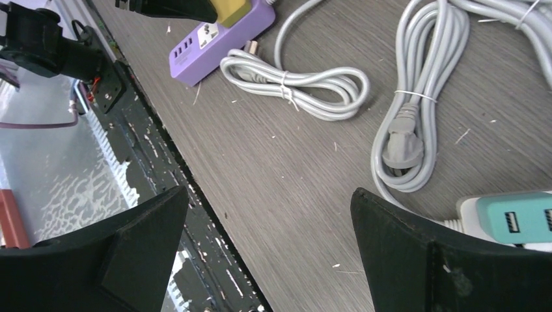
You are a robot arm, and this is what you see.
- depth from camera for the teal adapter near [511, 218]
A. 9.2 cm B. 2.8 cm C. 5.0 cm D. 16.7 cm
- D
- depth from camera for the spot at [392, 147]
A. 41.2 cm B. 8.0 cm C. 23.9 cm D. 13.8 cm
- C
- depth from camera for the spot at [345, 169]
A. 29.2 cm B. 17.0 cm
- A
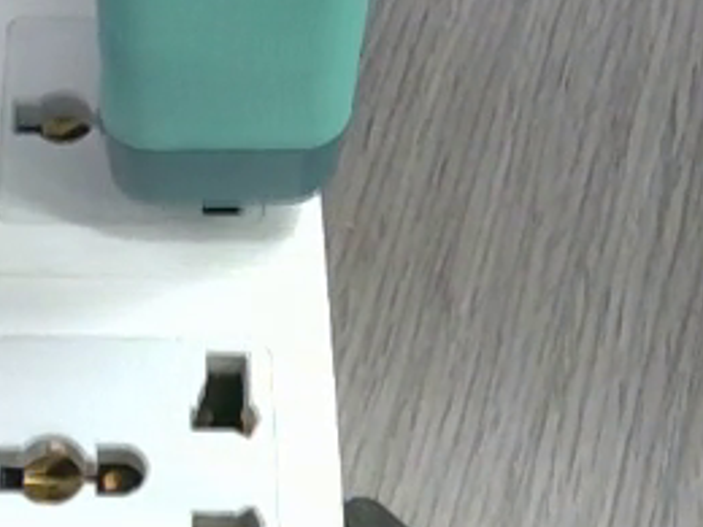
- depth from camera for the end socket near [58, 128]
A. 6.6 cm B. 14.7 cm C. 9.8 cm
- B
- depth from camera for the spot at [561, 358]
A. 12.4 cm B. 18.1 cm
- B
- depth from camera for the spot at [320, 431]
A. 23.8 cm B. 13.3 cm C. 42.5 cm
- B
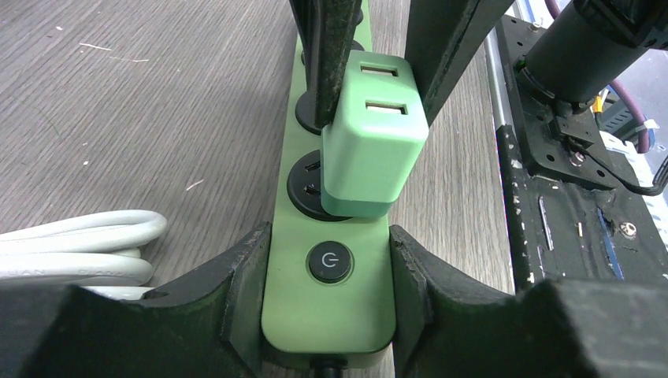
- depth from camera for the light-green USB plug near [370, 150]
A. 4.7 cm B. 9.8 cm
- B
- depth from camera for the spot at [269, 68]
A. 5.6 cm B. 11.3 cm C. 22.7 cm
- C
- depth from camera for the spot at [452, 38]
A. 18.7 cm B. 9.3 cm
- B
